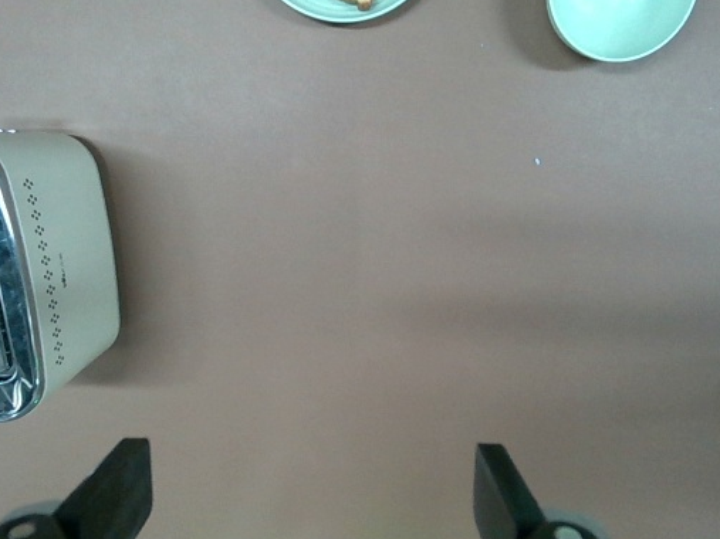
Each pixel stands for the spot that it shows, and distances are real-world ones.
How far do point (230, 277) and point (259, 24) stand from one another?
27.1cm

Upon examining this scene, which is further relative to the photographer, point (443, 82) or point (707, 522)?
point (707, 522)

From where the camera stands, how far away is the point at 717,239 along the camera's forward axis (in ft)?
1.979

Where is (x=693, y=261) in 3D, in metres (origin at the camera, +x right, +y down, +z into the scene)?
(0.367, -0.009, 0.609)

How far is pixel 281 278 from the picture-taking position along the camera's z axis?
0.620 meters

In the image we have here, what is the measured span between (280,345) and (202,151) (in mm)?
235

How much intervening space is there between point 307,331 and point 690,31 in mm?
508

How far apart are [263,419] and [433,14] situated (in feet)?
1.607

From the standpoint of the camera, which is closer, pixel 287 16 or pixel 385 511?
pixel 287 16

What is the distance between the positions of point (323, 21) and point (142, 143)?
23.1 cm

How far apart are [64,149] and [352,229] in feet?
0.995

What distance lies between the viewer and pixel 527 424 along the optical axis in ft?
2.154

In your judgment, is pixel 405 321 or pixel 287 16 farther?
pixel 405 321

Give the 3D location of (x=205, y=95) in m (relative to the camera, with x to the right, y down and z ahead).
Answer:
(-0.164, -0.184, 0.576)

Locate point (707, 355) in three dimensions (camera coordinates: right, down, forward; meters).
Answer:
(0.398, 0.098, 0.634)

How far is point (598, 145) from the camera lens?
58.2 cm

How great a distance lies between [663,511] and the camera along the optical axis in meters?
0.681

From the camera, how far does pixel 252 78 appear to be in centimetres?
57.2

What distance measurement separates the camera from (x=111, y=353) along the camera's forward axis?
643mm

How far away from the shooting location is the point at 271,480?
0.679 metres

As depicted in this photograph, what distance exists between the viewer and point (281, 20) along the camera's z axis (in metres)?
0.558
